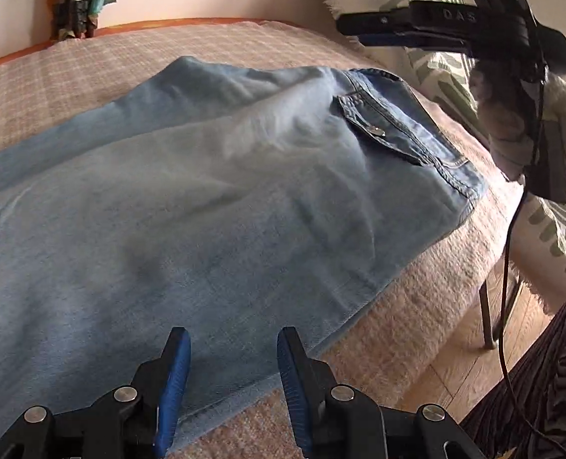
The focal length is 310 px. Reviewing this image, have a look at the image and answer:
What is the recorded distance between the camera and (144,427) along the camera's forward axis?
5.9 cm

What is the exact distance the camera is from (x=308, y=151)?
0.219m

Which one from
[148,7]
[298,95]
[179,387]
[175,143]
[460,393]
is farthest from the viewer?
[460,393]

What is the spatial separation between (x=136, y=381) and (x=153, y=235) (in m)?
0.090

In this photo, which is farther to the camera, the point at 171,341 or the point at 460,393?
the point at 460,393

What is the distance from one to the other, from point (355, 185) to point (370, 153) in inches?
1.92

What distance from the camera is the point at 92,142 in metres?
0.182

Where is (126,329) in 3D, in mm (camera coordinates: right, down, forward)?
(-67, 43, 116)

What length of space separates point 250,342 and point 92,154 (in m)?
0.158

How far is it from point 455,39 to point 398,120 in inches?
4.18

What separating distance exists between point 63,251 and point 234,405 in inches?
4.44

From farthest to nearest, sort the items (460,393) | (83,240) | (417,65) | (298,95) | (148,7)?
(460,393) > (417,65) > (148,7) > (298,95) > (83,240)

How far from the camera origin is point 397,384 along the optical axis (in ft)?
0.459

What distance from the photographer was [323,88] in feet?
0.889

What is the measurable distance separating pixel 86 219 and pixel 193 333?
87mm

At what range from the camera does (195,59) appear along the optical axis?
0.247m

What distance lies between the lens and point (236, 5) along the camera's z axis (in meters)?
0.538

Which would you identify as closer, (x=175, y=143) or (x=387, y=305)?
(x=387, y=305)

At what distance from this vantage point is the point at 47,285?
4.47 inches

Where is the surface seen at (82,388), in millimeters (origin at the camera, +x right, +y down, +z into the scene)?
(-79, 64, 93)

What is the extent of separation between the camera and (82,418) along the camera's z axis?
5.8 cm

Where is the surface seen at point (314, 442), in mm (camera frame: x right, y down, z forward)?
(10, 51, 62)

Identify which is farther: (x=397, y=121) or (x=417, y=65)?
(x=417, y=65)
